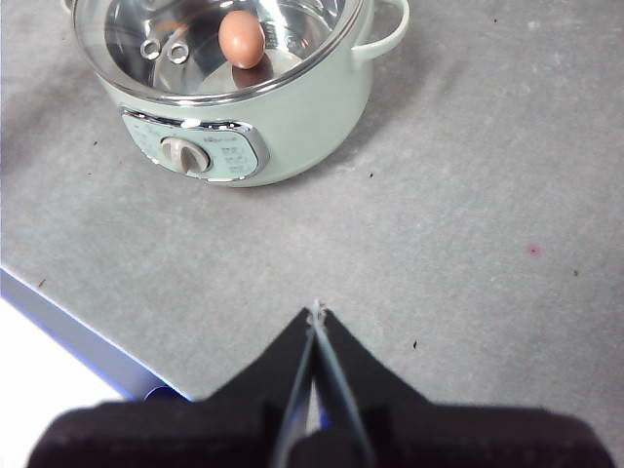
Is the camera more than 60 cm away from the reddish-brown egg? True or false? false
From the viewpoint of this shot, is the surface at column 130, row 209 under 80 cm away? True or false? true
